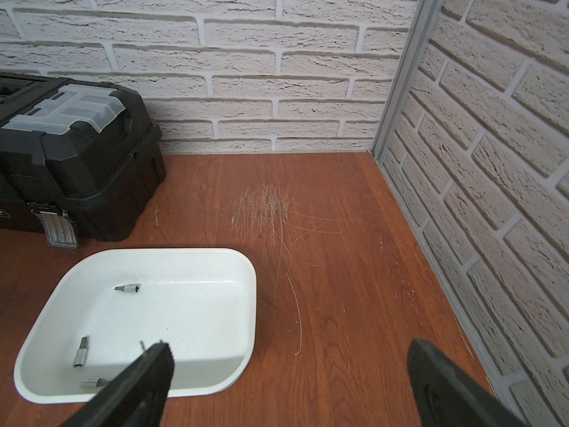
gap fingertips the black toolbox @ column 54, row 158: 383 millimetres.
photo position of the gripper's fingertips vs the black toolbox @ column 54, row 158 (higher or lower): Lower.
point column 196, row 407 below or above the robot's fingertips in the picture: Below.
